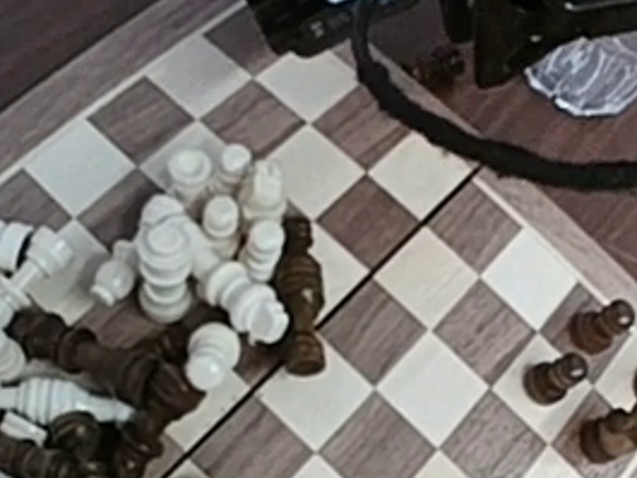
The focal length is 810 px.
What's the 3D distance the surface at column 395, row 339 to the surface at column 147, row 169? Use metres.
My estimate is 0.11 m.

What's the 3D distance the surface at column 66, row 248 to the surface at column 486, row 347? Use metres.
My estimate is 0.15 m.

What's the 3D distance the surface at column 39, row 457 to the surface at column 513, row 325? Use metres.
My estimate is 0.17 m.

